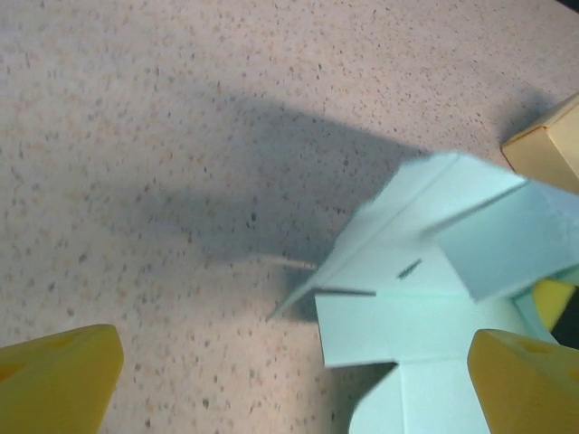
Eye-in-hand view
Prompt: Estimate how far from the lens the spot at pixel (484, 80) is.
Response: 0.360m, roughly.

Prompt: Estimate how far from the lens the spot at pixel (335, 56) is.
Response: 0.290m, roughly.

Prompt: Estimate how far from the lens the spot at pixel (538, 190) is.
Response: 0.140m, roughly.

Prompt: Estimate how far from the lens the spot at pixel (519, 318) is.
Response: 0.261m, roughly.

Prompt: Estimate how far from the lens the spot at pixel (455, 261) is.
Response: 0.143m, roughly.

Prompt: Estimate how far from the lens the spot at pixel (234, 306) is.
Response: 0.199m, roughly.

